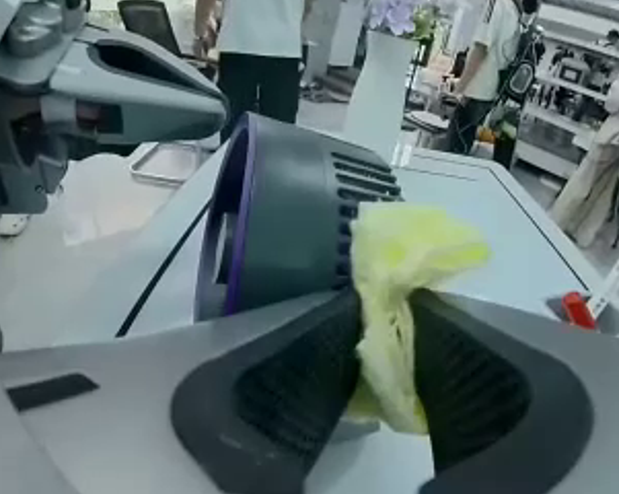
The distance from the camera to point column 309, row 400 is 98 millimetres.
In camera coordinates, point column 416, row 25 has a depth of 305 millimetres.
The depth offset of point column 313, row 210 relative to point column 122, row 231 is -1425 millimetres.
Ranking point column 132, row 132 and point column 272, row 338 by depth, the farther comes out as point column 132, row 132.
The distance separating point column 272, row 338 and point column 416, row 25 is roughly 395 millimetres.
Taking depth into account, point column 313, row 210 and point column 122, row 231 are 1705 millimetres apart.
